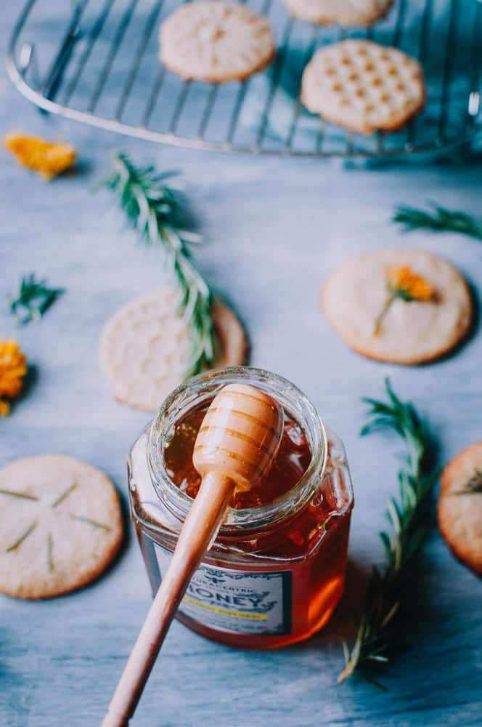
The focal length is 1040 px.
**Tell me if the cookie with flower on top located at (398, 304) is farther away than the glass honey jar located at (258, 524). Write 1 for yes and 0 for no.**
1

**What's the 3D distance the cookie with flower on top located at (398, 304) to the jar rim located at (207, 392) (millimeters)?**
138 millimeters

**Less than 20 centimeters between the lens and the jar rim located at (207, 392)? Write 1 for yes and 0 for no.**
0

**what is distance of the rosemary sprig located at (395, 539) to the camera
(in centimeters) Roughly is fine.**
39 centimeters

